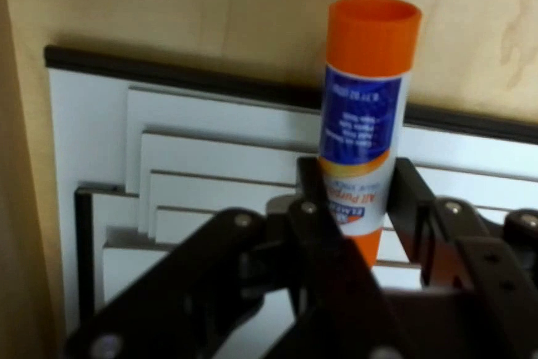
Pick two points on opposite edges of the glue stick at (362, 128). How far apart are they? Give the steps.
Real size ≈ 2.6 cm
Endpoints: (321, 121), (399, 136)
Size in pixels = √((399 − 321)² + (136 − 121)²) = 79 px
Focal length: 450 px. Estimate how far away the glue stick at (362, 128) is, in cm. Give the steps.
Depth = focal length × real size / size in pixels = 450 × 2.6 / 79 = 14.8 cm
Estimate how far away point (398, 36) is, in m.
0.13
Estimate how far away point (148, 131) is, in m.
0.18
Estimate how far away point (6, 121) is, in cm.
17.4
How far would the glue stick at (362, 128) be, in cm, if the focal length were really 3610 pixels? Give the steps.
Depth = focal length × real size / size in pixels = 3610 × 2.6 / 79 = 118.8 cm
